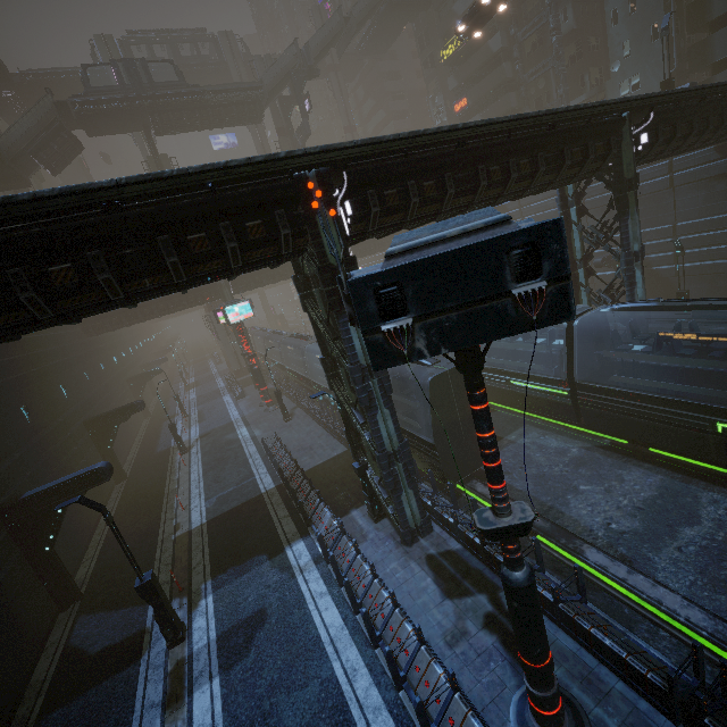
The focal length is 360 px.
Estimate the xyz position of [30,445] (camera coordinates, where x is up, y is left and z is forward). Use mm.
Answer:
(-3862, 15635, 17047)

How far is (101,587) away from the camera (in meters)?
15.1

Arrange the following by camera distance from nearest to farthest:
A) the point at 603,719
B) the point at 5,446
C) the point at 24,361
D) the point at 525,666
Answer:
the point at 525,666, the point at 603,719, the point at 5,446, the point at 24,361

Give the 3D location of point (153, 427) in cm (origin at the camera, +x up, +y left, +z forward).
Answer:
(-646, 2110, 3659)

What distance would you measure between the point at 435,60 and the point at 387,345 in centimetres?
6207

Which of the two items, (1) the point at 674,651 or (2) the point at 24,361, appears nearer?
(1) the point at 674,651

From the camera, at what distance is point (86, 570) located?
16547 millimetres

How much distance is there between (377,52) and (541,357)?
58888 mm

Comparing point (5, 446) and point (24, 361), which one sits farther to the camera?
point (24, 361)

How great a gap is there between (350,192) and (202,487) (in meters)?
18.6

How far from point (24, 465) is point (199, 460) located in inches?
391

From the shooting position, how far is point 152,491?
2253 centimetres

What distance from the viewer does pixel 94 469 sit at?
14242 mm

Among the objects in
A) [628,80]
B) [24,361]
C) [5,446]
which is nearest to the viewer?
[5,446]

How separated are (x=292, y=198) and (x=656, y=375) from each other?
15.8m

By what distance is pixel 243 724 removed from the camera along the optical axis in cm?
873

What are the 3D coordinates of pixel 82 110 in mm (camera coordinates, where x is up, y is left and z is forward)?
(23163, 25765, 33312)

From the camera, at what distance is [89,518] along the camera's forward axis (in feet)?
65.9

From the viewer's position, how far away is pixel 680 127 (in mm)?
15594

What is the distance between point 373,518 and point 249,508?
22.9 ft

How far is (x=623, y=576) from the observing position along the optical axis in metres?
9.81

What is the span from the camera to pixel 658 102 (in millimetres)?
14906
